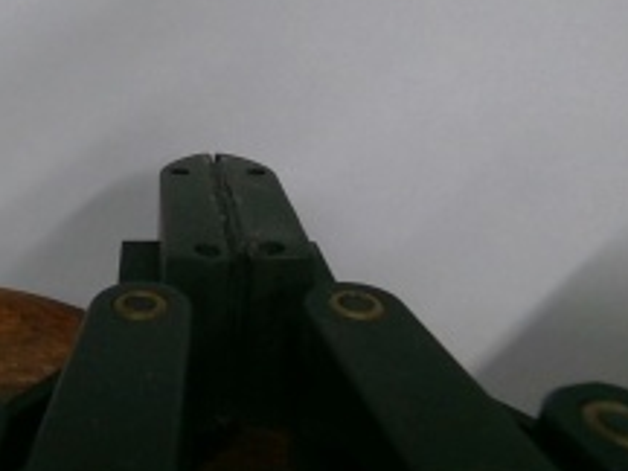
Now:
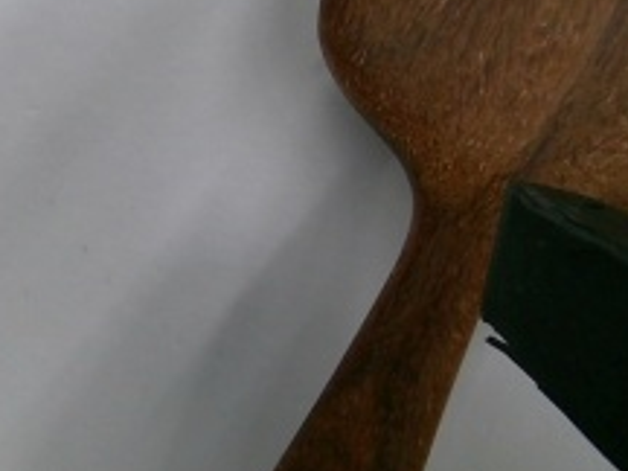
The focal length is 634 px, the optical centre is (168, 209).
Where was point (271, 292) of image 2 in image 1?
out of view
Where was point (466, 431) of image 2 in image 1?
out of view
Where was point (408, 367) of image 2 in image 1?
out of view
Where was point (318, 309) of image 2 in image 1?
out of view
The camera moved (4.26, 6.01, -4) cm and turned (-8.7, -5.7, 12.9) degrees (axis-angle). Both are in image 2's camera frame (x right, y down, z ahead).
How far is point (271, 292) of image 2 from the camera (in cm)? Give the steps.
Same point in image 1: out of view, so can't triangulate
Depth by eye ≈ 14.5 cm
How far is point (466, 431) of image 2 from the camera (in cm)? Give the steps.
Same point in image 1: out of view, so can't triangulate
Depth by eye ≈ 14.0 cm
